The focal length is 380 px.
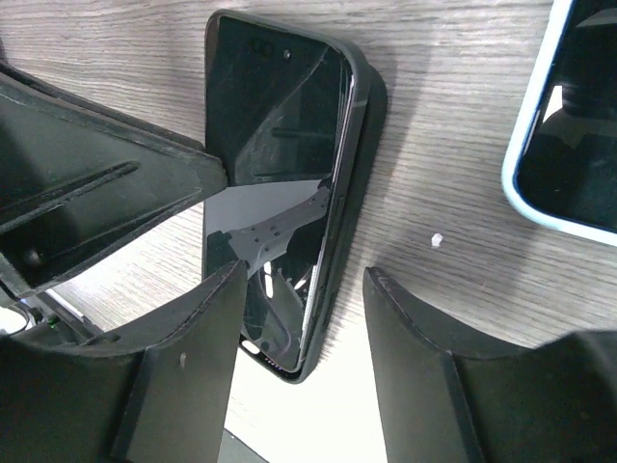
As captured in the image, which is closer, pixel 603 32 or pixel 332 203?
pixel 603 32

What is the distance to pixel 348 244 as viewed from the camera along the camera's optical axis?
14.8 centimetres

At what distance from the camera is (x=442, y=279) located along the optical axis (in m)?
0.13

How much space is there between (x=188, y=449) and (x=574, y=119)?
0.12 meters

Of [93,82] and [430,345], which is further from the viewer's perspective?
[93,82]

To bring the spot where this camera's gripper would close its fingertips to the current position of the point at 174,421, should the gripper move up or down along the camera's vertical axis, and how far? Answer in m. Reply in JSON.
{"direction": "down", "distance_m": 0.020}

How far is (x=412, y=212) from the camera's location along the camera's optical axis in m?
0.13

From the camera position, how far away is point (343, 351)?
17.4cm

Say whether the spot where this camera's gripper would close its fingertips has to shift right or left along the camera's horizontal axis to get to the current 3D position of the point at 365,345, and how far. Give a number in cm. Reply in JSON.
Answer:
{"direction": "right", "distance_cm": 2.7}

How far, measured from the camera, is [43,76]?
0.26 m

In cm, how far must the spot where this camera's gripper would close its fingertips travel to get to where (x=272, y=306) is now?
2.5

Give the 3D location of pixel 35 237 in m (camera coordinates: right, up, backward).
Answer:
(-0.092, -0.002, -0.125)

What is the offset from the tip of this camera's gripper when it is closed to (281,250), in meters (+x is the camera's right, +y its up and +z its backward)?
(-0.008, 0.010, 0.000)

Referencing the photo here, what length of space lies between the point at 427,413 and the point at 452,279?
6.9 centimetres

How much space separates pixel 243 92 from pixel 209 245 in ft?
0.25

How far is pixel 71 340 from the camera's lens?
373mm

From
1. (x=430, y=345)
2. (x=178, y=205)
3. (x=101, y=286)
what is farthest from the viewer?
(x=101, y=286)

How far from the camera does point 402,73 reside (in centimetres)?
11.9

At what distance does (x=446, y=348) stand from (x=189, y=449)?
0.205 ft

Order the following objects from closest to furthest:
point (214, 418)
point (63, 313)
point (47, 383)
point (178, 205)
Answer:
point (47, 383) → point (214, 418) → point (178, 205) → point (63, 313)

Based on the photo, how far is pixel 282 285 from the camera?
0.16 meters

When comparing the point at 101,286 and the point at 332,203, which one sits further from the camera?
the point at 101,286

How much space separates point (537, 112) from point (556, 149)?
1.0 centimetres

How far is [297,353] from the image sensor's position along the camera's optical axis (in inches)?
6.50

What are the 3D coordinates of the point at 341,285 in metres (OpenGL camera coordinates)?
(0.014, -0.024, -0.162)

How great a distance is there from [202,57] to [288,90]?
69 mm

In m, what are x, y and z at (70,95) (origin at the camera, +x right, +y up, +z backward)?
(-0.091, 0.052, -0.142)
